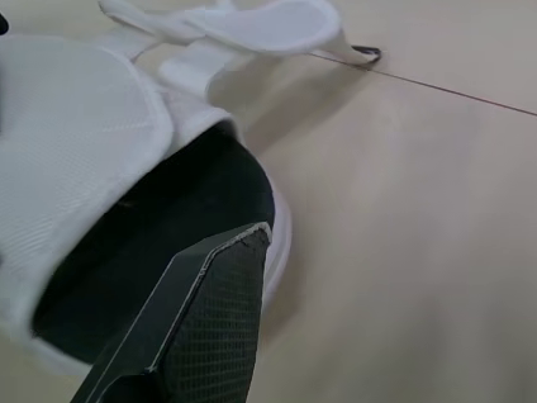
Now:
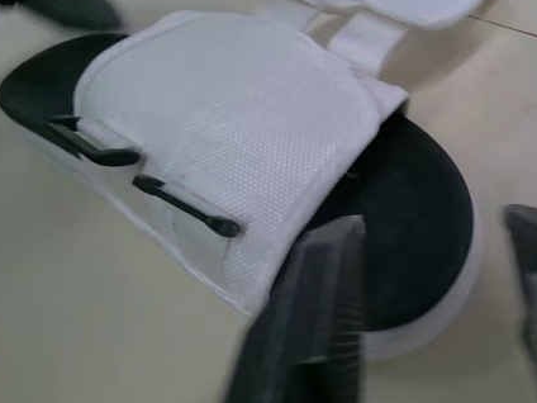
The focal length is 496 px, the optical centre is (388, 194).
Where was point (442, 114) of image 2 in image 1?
[331, 158]
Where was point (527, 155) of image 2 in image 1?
[403, 190]
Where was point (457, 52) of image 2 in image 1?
[345, 100]
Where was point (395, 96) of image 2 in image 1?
moved
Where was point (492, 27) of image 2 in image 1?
[376, 76]
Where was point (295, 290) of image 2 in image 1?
on the gripper
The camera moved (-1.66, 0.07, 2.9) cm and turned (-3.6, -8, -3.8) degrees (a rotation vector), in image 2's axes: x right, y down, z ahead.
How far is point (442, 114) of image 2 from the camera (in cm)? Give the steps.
Same point in image 1: (331, 158)
Lens distortion: small
Corrected for the turn = (331, 158) rotated by (3.6, 8, 3.8) degrees = (404, 125)
Disparity in x = 404 - 442 = -38 px
Pixels from centre = 404 - 388 = 16 px
Depth = (focal length × move right - pixels from centre × move ahead) / disparity = (496 × (-1.66) - 16 × 2.9) / (-38) = (-823.36 - 46.4) / (-38) = -869.76 / (-38) = 22.9 cm
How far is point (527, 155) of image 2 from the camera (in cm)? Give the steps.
Same point in image 1: (403, 190)
Lens distortion: small
Corrected for the turn = (403, 190) rotated by (3.6, 8, 3.8) degrees = (474, 162)
Disparity in x = 474 - 527 = -53 px
Pixels from centre = 474 - 388 = 86 px
Depth = (focal length × move right - pixels from centre × move ahead) / disparity = (496 × (-1.66) - 86 × 2.9) / (-53) = (-823.36 - 249.4) / (-53) = -1072.76 / (-53) = 20.2 cm
